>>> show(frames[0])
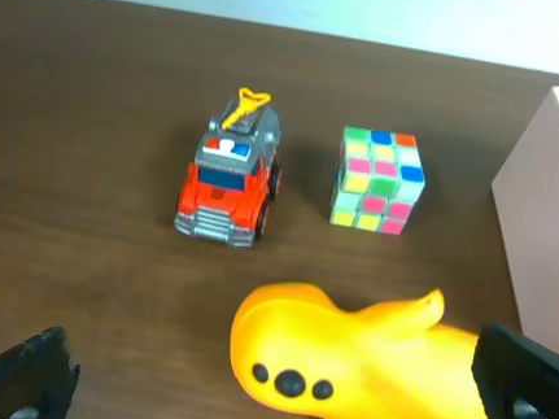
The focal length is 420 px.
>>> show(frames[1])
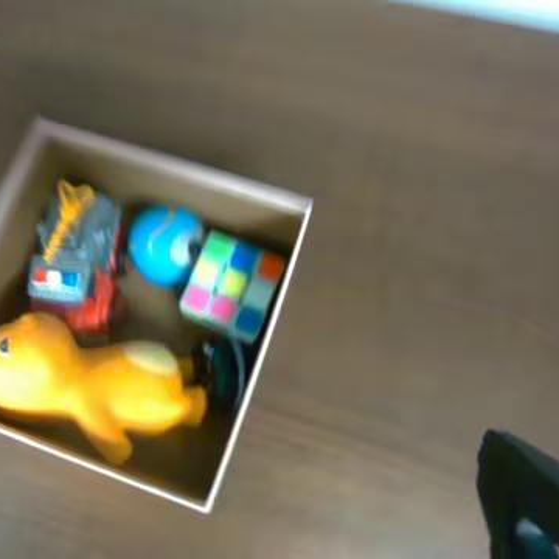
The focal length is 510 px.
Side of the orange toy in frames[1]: left.
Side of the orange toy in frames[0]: right.
